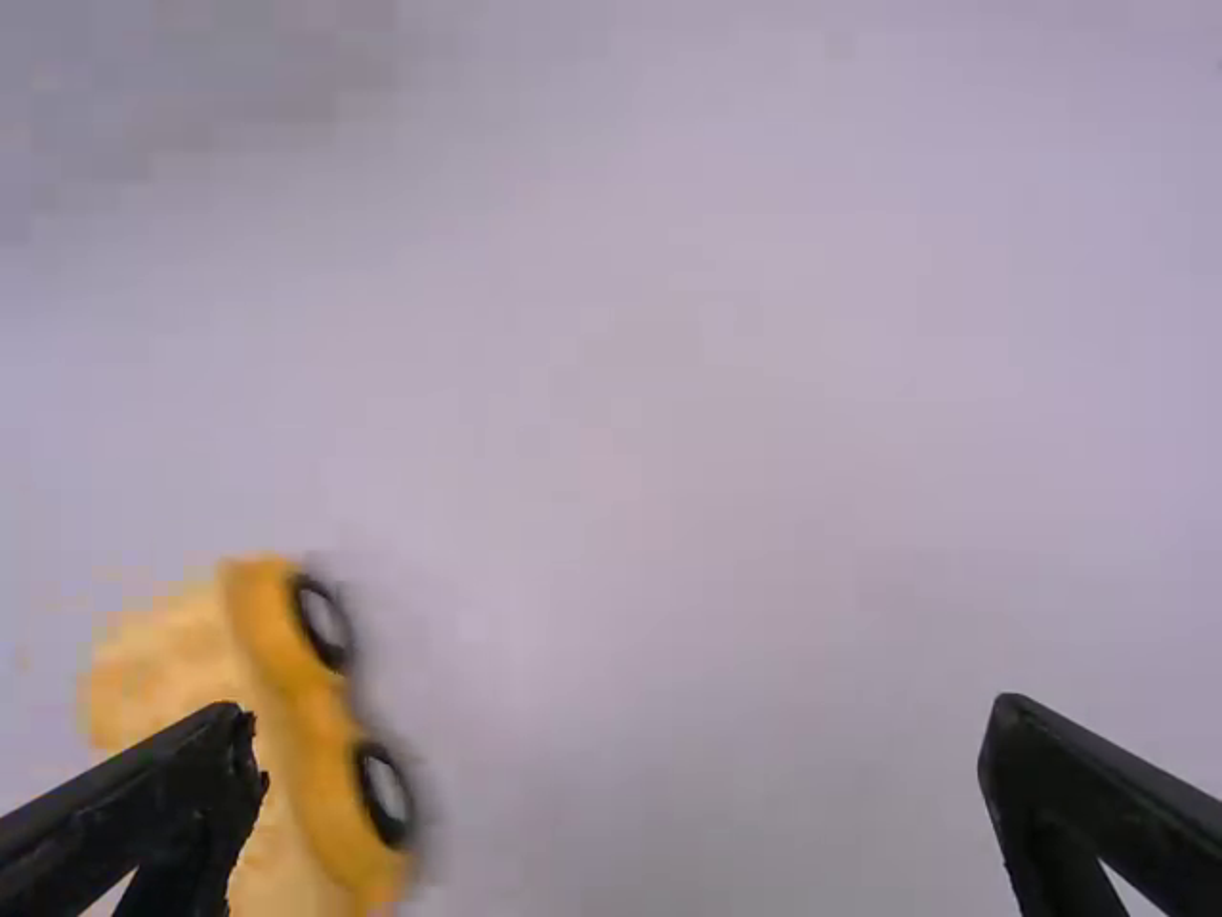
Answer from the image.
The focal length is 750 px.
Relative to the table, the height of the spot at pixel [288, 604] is 2.7 cm.
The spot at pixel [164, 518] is 0.0 cm above the table.
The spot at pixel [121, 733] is 3.8 cm above the table.
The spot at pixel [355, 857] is 3.0 cm above the table.
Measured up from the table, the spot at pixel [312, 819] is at 3.5 cm.
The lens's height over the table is 21.4 cm.
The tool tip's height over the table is 11.3 cm.
